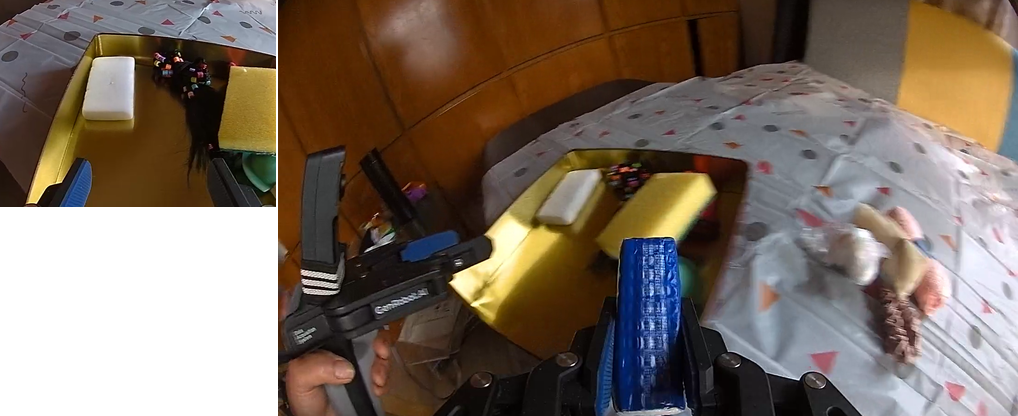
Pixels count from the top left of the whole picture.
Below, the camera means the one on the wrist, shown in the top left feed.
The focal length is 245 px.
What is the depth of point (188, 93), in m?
0.291
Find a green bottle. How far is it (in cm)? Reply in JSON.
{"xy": [271, 169], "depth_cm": 21.0}
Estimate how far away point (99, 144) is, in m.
0.257
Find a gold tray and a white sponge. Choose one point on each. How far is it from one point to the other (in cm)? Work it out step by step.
Gold tray: at (59, 137), depth: about 22.6 cm
White sponge: at (110, 88), depth: about 29.1 cm
Difference in the image plane: about 6.5 cm
Depth difference = 29.1 - 22.6 = 6.5 cm
Total distance = sqrt(difference in the image plane^2 + depth difference^2) = sqrt(6.5^2 + 6.5^2) = 9.2 cm
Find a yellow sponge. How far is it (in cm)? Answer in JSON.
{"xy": [255, 109], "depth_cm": 22.7}
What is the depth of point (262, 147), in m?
0.208
